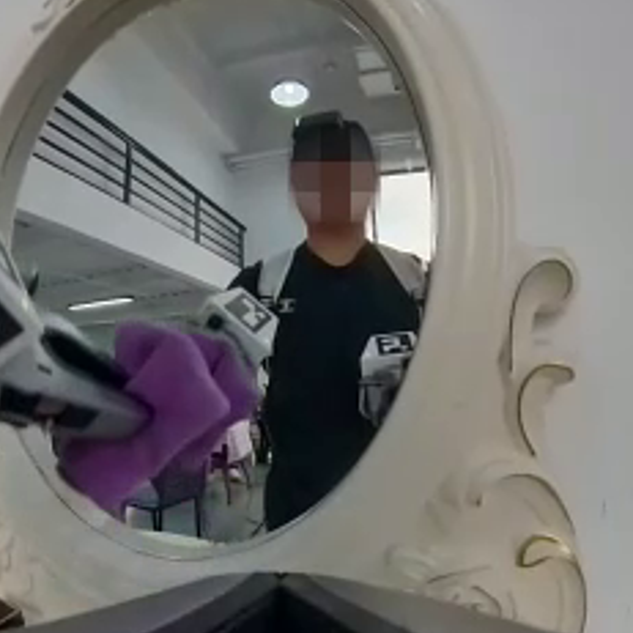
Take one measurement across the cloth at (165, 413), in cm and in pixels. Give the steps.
Real size ≈ 12.4 cm
Opposite edges: (130, 493), (201, 335)
Apparent size = √((201 − 130)² + (493 − 335)²) = 173 px
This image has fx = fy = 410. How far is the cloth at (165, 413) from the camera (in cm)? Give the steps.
Depth = focal length × real size ÷ apparent size = 410 × 12.4 ÷ 173 = 29.4 cm
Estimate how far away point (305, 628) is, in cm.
8.8
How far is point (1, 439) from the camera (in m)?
0.371
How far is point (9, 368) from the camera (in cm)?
18.6
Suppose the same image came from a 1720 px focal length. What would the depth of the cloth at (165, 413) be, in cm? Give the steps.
Depth = focal length × real size ÷ apparent size = 1720 × 12.4 ÷ 173 = 123.3 cm
